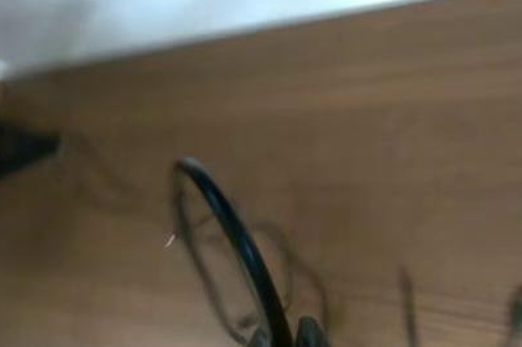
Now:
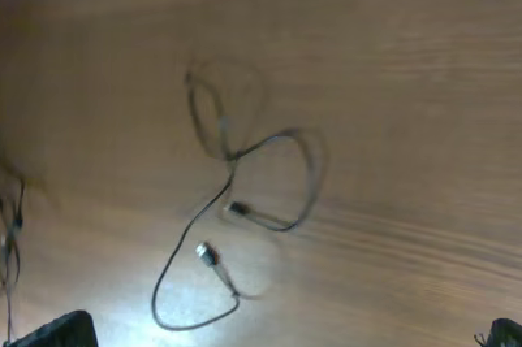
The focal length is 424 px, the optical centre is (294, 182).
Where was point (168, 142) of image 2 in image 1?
[206, 231]
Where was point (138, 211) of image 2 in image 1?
[168, 296]
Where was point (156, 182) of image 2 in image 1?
[191, 268]
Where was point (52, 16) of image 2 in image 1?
[105, 125]
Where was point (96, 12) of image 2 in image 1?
[149, 124]
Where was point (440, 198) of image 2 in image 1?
[455, 273]
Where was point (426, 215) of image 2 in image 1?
[444, 288]
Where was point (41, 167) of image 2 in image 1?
[67, 256]
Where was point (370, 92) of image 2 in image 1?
[392, 190]
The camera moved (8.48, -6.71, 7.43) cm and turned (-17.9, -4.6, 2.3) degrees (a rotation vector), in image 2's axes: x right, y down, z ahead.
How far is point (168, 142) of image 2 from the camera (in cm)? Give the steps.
In image 1: (206, 231)
Lens distortion: small
With the camera's turn undone = (206, 231) rotated by (17.9, 4.6, -2.3) degrees = (240, 100)
Shift in x = 240 - 168 = 72 px
Pixels from centre = 240 - 294 = -54 px
Depth = (focal length · move right - pixels from centre · move ahead) / shift = (424 · 8.48 - (-54) · 7.43) / 72 = (3595.52 - (-401.22)) / 72 = 3996.74 / 72 = 55.5 cm
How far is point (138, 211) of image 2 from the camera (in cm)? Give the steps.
In image 1: (168, 296)
Lens distortion: small
With the camera's turn undone = (168, 296) rotated by (17.9, 4.6, -2.3) degrees = (210, 164)
Shift in x = 210 - 138 = 72 px
Pixels from centre = 210 - 294 = -84 px
Depth = (focal length · move right - pixels from centre · move ahead) / shift = (424 · 8.48 - (-84) · 7.43) / 72 = (3595.52 - (-624.12)) / 72 = 4219.64 / 72 = 58.6 cm
